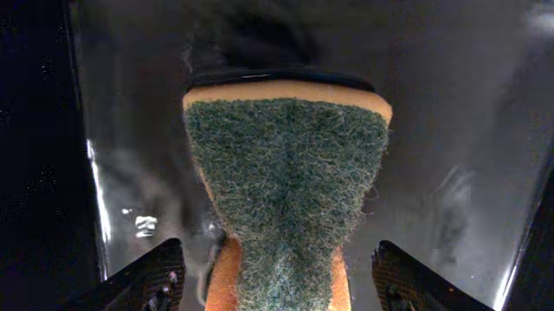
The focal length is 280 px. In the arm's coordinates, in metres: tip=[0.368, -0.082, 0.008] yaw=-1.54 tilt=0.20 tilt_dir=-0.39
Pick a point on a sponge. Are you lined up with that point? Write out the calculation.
Sponge: pixel (286, 190)
Spot straight below the gripper: (276, 254)
Offset right in the picture ≈ 0.003 m
Offset up in the picture ≈ 0.025 m
Picture right, in the arm's axes = (cos(yaw), sin(yaw)) = (cos(-1.54), sin(-1.54)) = (0.031, -1.000)
Picture up, in the arm's axes = (-sin(yaw), cos(yaw)) = (1.000, 0.031)
Move = offset right × picture right + offset up × picture up = 0.003 × (0.031, -1.000) + 0.025 × (1.000, 0.031) = (0.025, -0.002) m
Target = tip + move = (0.368, -0.082) + (0.025, -0.002) = (0.393, -0.084) m
Length of the move = √(0.025² + (-0.002)²) = 0.025 m
Lined up (within 0.02 m)? 0.025 ≥ 0.02, so no
